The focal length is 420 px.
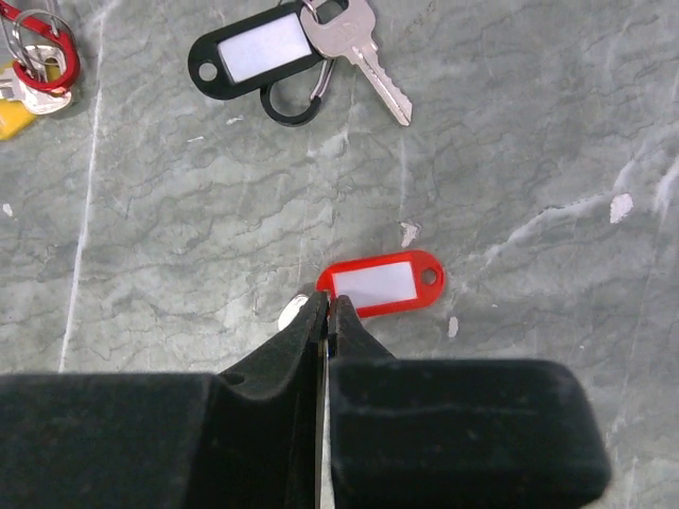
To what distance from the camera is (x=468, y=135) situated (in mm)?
153

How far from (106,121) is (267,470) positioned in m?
0.159

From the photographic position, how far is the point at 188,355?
174 millimetres

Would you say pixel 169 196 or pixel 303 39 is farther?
pixel 169 196

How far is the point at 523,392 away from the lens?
3.2 cm

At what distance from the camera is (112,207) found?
0.167 meters

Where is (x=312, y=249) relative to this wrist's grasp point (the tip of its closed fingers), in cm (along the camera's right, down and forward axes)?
(-1.1, -1.8, 1.4)

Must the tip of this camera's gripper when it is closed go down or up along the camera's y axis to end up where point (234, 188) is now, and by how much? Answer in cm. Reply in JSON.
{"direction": "up", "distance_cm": 4.1}

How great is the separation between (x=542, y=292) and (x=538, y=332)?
1.6 cm

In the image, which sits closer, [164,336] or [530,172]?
[530,172]

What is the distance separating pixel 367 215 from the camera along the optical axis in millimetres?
160

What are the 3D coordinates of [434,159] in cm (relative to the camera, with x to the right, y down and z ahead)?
(3.2, -3.4, 15.5)

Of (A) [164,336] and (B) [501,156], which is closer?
(B) [501,156]

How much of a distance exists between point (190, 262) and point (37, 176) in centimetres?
7.2

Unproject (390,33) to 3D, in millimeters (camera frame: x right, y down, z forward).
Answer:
(16, -79, 150)

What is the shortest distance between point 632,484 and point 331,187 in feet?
0.557

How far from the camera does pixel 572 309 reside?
6.26 inches

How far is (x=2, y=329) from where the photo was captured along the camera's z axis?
0.179 m

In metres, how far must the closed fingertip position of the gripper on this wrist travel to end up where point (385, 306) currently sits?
0.021

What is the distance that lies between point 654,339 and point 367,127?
0.136 m

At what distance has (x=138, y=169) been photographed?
0.164 metres

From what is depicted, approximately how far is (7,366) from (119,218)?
0.087m

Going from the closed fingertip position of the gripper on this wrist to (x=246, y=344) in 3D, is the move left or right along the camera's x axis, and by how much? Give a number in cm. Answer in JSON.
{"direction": "left", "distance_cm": 3.8}

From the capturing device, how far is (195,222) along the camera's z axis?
165mm

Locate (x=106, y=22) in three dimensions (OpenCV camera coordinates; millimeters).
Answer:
(-92, -87, 157)
